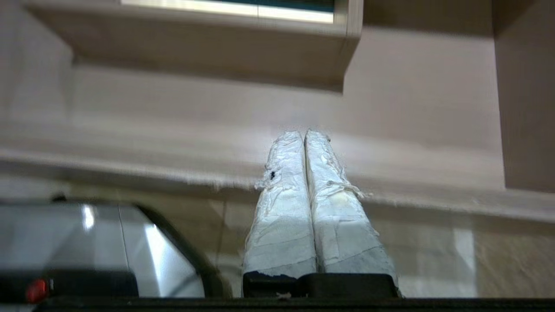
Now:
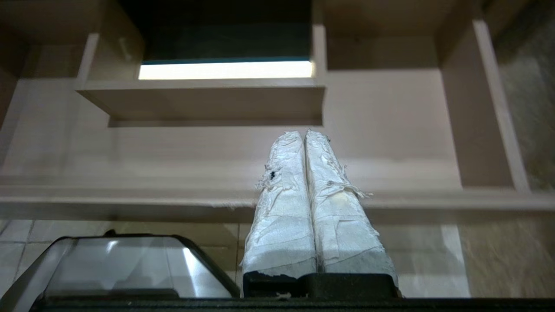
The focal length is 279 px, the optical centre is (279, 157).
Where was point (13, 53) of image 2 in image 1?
out of view
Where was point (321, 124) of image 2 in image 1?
[340, 91]
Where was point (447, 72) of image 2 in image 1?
[504, 42]
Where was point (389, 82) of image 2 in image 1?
[428, 48]
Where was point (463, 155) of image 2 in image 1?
[513, 148]
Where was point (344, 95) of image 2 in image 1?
[372, 58]
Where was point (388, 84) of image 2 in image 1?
[426, 50]
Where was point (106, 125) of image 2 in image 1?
[67, 61]
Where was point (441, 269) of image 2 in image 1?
[447, 274]
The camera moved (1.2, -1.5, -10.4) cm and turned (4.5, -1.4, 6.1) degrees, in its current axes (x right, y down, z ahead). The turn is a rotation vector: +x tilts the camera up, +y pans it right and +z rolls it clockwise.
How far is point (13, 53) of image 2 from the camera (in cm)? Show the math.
Same point in image 1: out of view, so can't triangulate
Depth ≈ 57.9 cm
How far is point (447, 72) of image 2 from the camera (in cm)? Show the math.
Same point in image 1: (504, 42)
Lens distortion: small
Without the rotation = (504, 42) rotated by (-4.5, 1.4, -6.1) degrees = (496, 42)
Disparity in x = 496 - 447 = 49 px
Pixels from centre = 496 - 279 = 217 px
Depth = (focal length * move right - pixels from centre * move ahead) / disparity = (279 * 1.2 - 217 * (-10.4)) / 49 = (334.8 - (-2256.8)) / 49 = 2591.6 / 49 = 52.9 cm
